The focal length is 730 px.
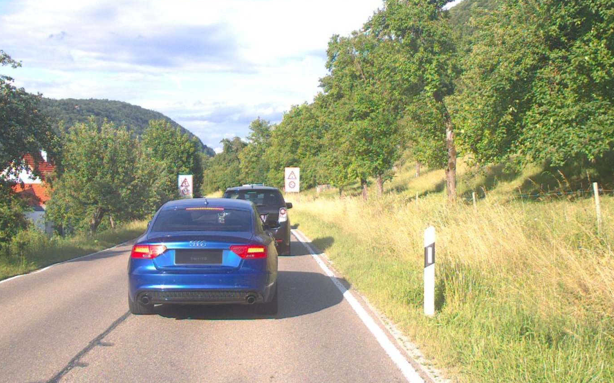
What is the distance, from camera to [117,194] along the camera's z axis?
40.2m

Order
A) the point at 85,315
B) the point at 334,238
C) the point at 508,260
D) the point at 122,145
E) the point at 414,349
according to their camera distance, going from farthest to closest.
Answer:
1. the point at 122,145
2. the point at 334,238
3. the point at 508,260
4. the point at 85,315
5. the point at 414,349

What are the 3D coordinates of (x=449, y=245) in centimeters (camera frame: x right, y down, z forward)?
(207, 75, 1071)

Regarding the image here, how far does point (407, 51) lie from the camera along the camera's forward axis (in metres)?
22.3

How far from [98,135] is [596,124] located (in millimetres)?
29783

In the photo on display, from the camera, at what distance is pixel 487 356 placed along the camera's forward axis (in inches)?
246

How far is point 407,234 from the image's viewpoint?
16190 mm

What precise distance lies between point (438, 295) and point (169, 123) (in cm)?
6452

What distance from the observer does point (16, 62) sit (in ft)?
63.6

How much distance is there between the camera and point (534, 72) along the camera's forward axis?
1837cm

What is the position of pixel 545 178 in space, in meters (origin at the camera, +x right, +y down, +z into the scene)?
(7.93, -0.42, 24.62)

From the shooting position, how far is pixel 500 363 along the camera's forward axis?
6.00 metres

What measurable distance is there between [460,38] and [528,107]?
132 inches

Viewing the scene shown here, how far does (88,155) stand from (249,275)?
33.1m

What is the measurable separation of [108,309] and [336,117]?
28452 millimetres

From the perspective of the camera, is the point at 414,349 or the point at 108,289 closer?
the point at 414,349

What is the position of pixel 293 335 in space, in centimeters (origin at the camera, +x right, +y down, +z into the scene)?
(-15, 145, 769)

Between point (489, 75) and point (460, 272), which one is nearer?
point (460, 272)

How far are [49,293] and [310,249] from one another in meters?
9.28

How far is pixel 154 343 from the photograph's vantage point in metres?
7.56

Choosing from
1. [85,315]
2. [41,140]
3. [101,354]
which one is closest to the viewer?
[101,354]

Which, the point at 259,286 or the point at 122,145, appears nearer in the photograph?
the point at 259,286

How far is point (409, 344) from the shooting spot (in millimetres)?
7538
